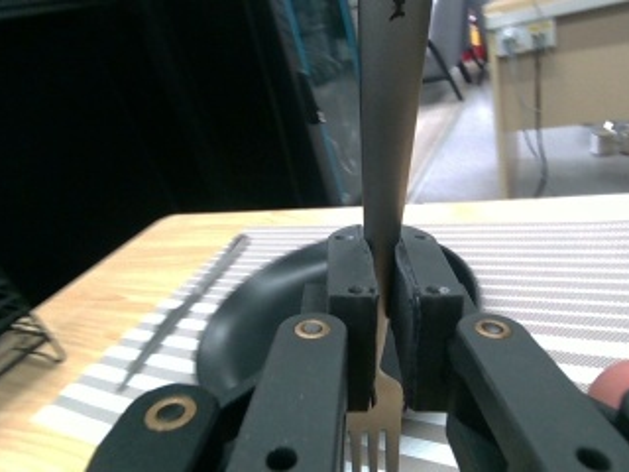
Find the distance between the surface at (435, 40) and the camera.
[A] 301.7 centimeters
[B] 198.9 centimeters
A

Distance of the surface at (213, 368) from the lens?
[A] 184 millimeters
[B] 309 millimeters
B

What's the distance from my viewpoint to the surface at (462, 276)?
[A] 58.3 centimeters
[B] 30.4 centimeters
B

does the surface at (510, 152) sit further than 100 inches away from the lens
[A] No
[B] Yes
A

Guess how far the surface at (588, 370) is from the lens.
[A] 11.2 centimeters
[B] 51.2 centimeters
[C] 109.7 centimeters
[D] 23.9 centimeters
D

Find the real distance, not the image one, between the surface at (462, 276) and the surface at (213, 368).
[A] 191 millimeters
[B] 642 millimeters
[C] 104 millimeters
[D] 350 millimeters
A

